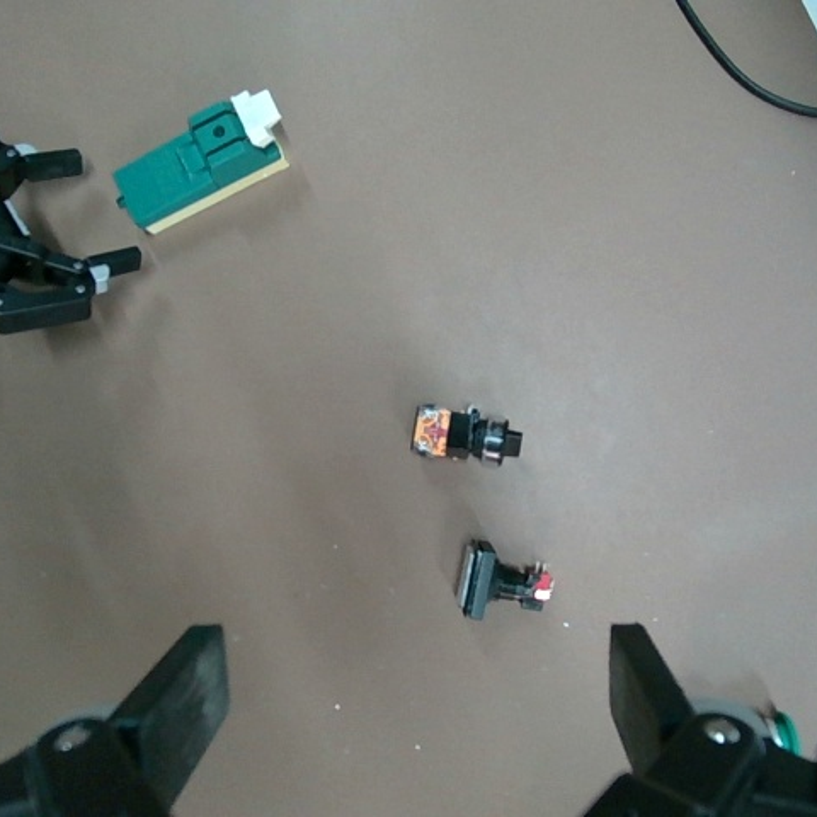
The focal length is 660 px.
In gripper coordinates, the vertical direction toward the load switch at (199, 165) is up.
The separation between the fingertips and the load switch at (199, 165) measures 429 mm.
